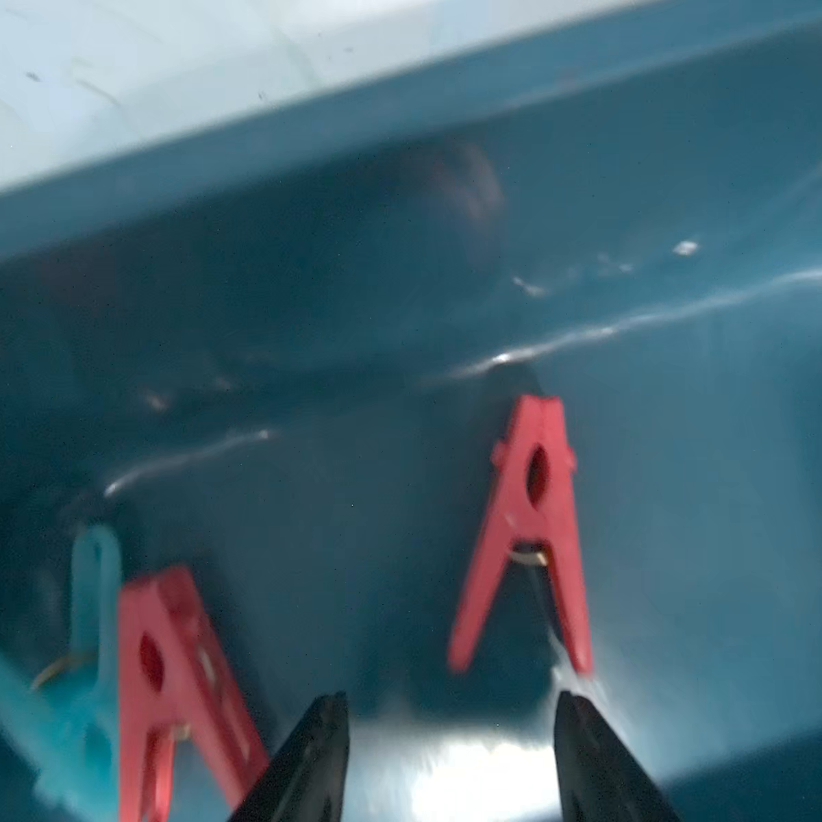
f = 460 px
- fingertip-to-teal clothespin at (52, 714) lateral offset: Left: 8.5 centimetres
- end effector aim correction toward the red clothespin at (180, 697): Left: 5.7 centimetres and down: 0.1 centimetres
- wrist frame vert delta from the tool axis to the teal clothespin at (52, 714): Down: 0.5 centimetres
